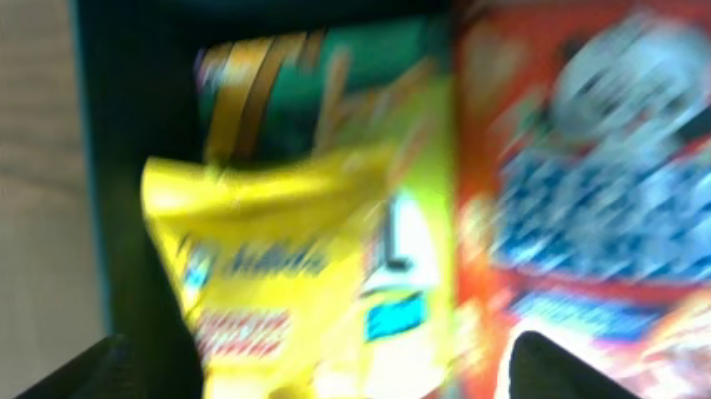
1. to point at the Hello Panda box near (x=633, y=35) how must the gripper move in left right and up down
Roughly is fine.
You'd go 7 centimeters to the right and 5 centimeters up.
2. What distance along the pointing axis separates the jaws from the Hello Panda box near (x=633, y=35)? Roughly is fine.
Roughly 5 centimeters.
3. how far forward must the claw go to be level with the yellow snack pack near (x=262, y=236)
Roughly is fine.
4 centimeters from the fingertips.
